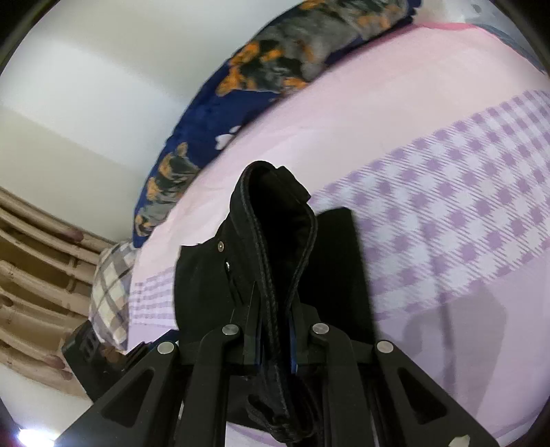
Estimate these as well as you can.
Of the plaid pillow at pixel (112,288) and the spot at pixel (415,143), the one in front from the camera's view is the spot at pixel (415,143).
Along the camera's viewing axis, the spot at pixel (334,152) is 9 inches out.
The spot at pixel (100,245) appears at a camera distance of 38 inches.
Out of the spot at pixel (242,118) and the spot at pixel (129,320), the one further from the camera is the spot at pixel (129,320).
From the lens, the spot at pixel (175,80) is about 15 inches away.
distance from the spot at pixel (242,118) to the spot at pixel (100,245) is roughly 47 inches
